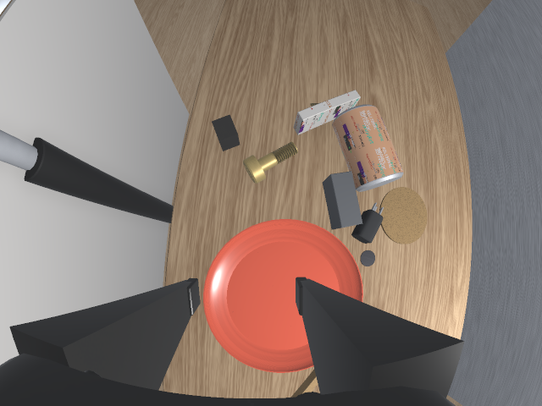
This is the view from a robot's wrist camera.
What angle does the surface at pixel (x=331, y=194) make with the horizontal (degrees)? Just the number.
88

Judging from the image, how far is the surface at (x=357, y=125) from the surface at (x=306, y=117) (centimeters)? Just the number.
7.1

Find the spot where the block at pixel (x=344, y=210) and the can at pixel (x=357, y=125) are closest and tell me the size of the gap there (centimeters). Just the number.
0.5

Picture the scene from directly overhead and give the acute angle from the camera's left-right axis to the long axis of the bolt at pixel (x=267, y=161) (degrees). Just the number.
31

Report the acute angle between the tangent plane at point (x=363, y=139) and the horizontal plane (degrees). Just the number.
30

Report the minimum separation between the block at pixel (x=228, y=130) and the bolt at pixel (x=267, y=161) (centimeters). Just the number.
3.1

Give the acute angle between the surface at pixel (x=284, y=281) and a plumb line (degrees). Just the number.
90

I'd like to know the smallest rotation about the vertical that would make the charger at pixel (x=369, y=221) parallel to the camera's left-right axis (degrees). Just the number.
58

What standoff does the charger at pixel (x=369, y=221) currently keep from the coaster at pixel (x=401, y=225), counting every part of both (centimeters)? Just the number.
0.8

